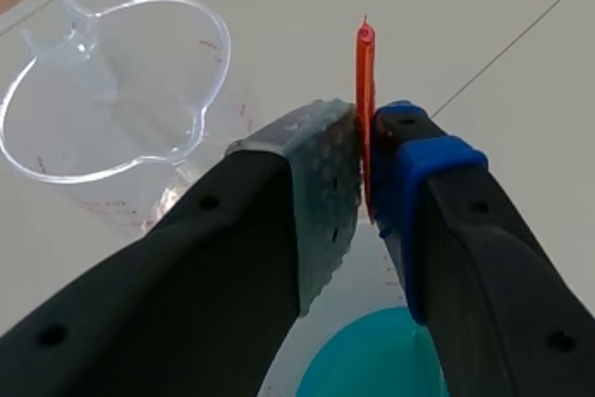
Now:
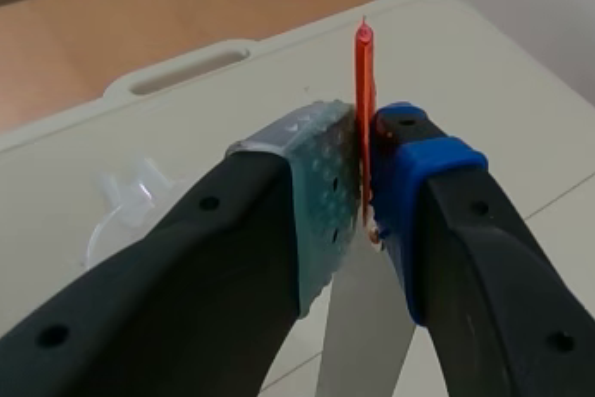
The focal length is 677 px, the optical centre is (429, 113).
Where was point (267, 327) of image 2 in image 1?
on the gripper
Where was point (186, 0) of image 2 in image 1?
out of view
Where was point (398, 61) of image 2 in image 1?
out of view
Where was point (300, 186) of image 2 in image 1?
on the gripper
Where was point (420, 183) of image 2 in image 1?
on the gripper
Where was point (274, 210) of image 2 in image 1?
on the gripper
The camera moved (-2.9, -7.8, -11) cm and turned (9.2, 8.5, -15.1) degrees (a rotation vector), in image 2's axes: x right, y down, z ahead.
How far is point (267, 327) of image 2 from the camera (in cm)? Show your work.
In image 1: it moves with the camera, so can't triangulate
Estimated depth ≈ 9.8 cm
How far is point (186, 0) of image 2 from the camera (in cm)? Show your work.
In image 1: out of view, so can't triangulate
Estimated depth ≈ 96.3 cm
